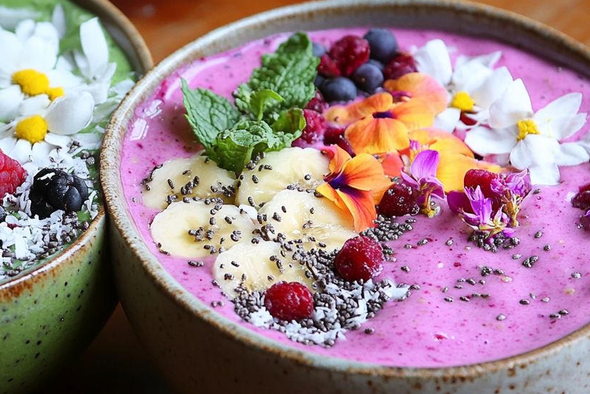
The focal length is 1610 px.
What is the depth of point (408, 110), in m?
0.45
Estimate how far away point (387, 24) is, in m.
0.48
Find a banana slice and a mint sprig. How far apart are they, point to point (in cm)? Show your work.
Banana slice: pixel (200, 229), depth ~ 41.7 cm
Mint sprig: pixel (256, 107), depth ~ 44.6 cm
Offset across the image ~ 3.7 cm
Depth offset = 44.6 - 41.7 = 2.9 cm
Total distance = sqrt(offset across the image**2 + depth offset**2) = sqrt(3.7**2 + 2.9**2) = 4.7 cm
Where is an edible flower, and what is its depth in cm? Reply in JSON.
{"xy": [532, 133], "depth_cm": 43.9}
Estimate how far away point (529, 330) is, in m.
0.38
